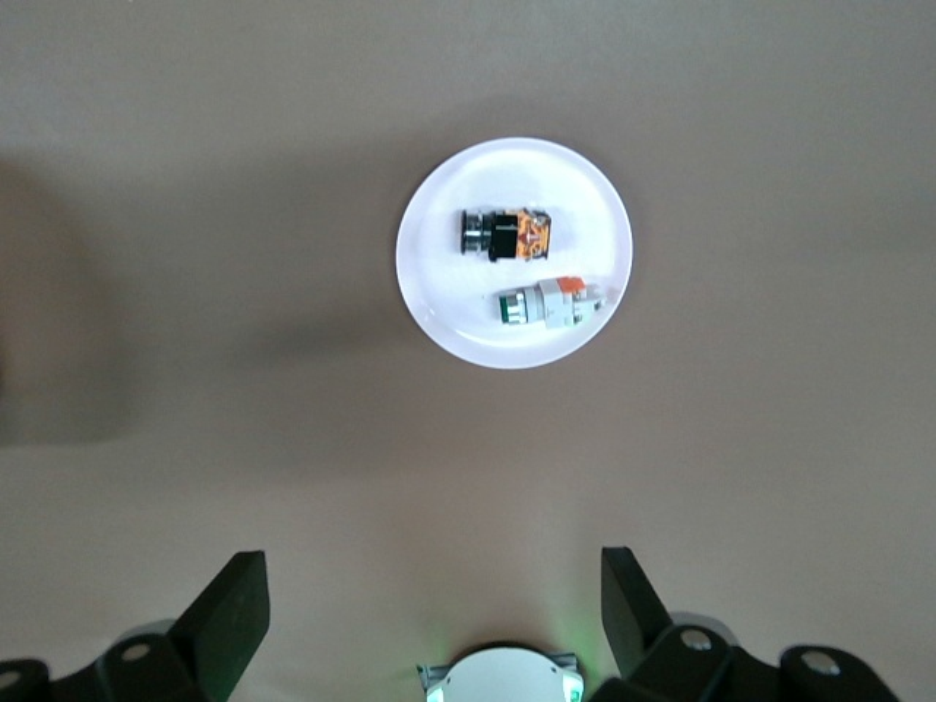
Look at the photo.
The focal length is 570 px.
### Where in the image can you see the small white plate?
(439,293)

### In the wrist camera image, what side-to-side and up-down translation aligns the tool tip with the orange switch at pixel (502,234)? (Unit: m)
0.037 metres right, 0.118 metres up

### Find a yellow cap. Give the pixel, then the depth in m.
I don't see a yellow cap.

